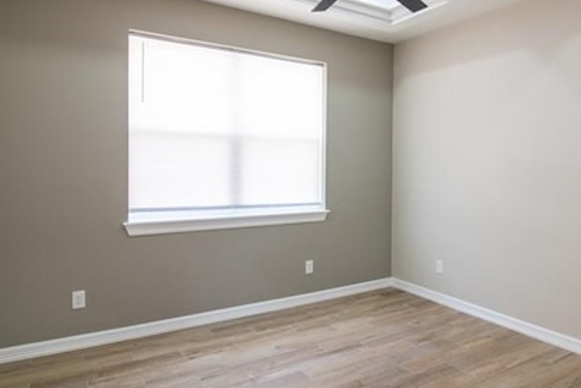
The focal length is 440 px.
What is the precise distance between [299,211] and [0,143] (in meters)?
2.25

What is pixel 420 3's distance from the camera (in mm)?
2382

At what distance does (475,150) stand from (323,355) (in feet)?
7.02

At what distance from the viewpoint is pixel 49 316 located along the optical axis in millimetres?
3226

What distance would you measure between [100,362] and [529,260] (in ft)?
10.4

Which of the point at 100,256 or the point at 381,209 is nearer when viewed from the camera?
the point at 100,256

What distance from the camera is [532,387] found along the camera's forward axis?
2.47 m

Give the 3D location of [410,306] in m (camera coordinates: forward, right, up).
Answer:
(3.98, 1.13, -1.05)

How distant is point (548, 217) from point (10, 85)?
12.6ft

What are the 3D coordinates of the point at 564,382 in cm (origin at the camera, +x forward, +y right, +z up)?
(250, 168, -116)

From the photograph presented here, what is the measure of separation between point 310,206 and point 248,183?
0.68 meters

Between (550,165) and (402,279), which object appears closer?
(550,165)

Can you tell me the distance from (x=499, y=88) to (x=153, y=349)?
131 inches

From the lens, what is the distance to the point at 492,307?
3538mm

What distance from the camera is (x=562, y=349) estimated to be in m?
2.94

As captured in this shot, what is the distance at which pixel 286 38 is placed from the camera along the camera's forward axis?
3945mm

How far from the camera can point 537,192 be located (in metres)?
3.16

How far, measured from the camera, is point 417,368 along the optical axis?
2.78 meters

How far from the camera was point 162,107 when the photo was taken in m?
3.54

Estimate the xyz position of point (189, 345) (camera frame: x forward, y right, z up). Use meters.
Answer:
(3.31, -0.71, -1.09)

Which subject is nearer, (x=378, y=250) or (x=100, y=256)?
(x=100, y=256)

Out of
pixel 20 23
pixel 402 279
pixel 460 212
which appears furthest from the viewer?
pixel 402 279

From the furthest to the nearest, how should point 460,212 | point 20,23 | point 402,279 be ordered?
point 402,279 → point 460,212 → point 20,23
